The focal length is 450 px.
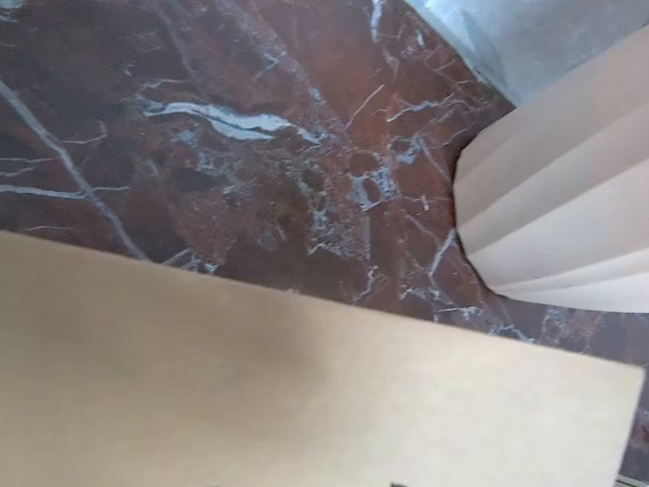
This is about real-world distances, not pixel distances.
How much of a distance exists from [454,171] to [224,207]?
229 millimetres

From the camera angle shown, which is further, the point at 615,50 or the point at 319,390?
the point at 615,50

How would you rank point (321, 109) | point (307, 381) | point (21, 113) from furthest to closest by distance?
point (321, 109) → point (21, 113) → point (307, 381)

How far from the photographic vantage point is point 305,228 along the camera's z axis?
0.313 m

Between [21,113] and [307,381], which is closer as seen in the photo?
[307,381]

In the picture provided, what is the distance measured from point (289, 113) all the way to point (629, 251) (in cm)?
23.3

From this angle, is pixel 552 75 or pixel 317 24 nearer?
pixel 317 24

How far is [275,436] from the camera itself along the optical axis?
118 millimetres

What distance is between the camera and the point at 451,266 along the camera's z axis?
0.395 meters

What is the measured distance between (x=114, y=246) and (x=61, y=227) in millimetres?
27

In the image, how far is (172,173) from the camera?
264 mm

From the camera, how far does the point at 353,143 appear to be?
0.350 metres

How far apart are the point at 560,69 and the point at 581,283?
26.0 cm

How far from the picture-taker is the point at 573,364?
13.0cm

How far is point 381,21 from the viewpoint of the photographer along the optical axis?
38.7 cm

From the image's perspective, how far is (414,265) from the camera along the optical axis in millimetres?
370

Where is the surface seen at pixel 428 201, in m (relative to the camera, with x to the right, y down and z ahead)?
(0.087, -0.033, 0.390)

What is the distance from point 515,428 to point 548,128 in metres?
0.252

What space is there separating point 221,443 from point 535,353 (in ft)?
0.292

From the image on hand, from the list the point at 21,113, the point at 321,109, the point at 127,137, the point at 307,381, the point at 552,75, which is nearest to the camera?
the point at 307,381

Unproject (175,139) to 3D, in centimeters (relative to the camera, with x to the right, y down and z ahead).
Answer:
(-9.1, -5.9, 26.8)

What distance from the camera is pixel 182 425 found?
115mm

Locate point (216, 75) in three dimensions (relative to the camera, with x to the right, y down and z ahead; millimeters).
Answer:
(-71, -101, 290)
